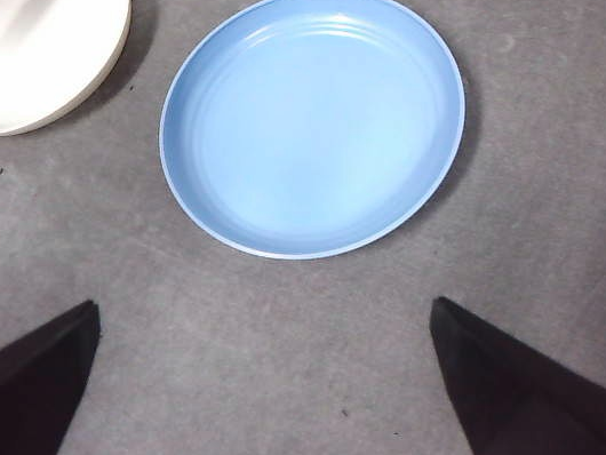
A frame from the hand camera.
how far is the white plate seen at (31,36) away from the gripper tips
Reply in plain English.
About 41.5 cm straight-line.
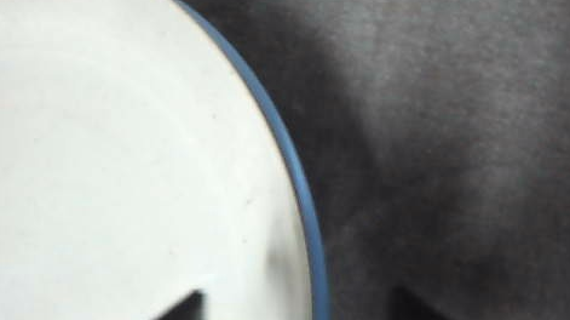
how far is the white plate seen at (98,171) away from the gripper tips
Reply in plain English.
About 7.8 cm straight-line.
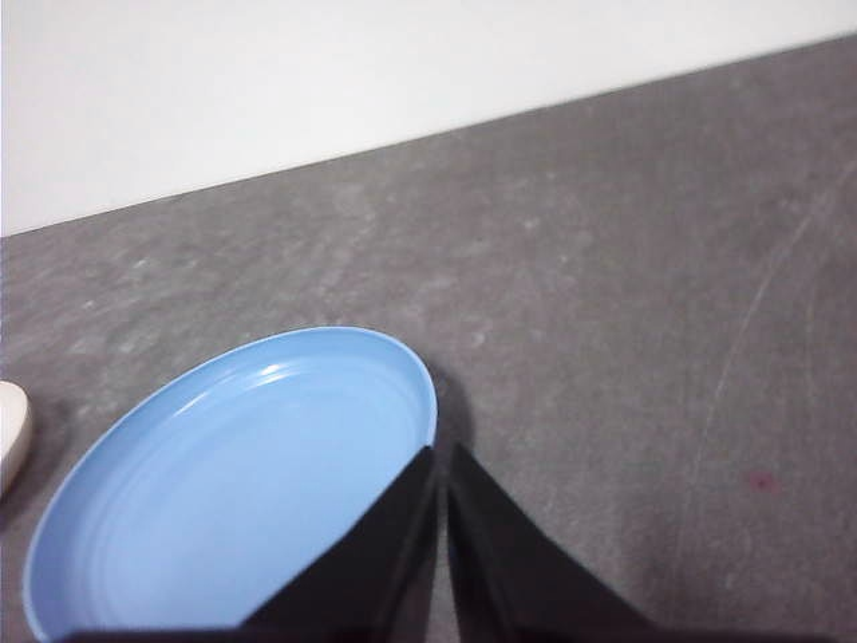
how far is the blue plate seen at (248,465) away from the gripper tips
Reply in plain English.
About 21.9 cm straight-line.
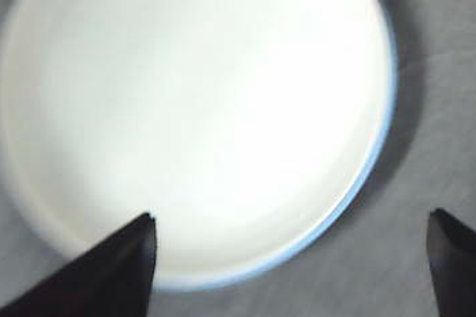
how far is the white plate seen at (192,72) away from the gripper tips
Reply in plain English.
About 21.4 cm straight-line.
